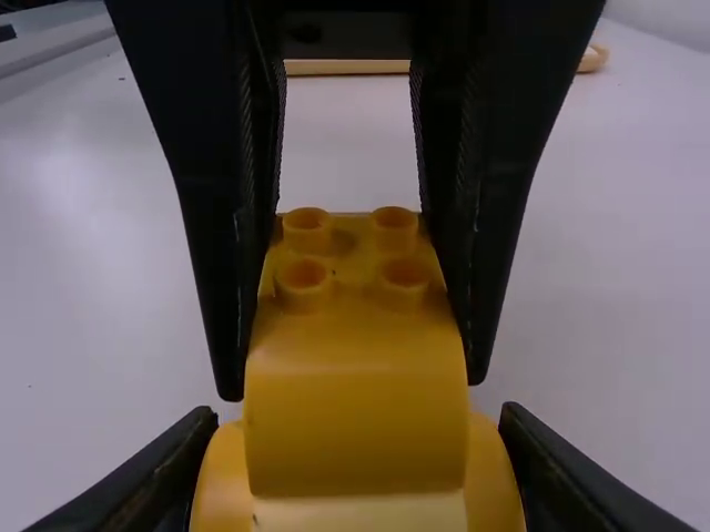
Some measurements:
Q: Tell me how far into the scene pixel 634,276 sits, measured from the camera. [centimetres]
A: ~16.4 cm.
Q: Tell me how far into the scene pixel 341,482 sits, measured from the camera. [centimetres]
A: ~6.7 cm.
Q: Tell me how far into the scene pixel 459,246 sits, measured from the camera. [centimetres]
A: ~6.6 cm.
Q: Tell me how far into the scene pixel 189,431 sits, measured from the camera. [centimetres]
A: ~8.0 cm.
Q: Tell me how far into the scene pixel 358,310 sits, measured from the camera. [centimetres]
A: ~7.2 cm.
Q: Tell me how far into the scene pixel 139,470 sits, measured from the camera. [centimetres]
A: ~6.6 cm.
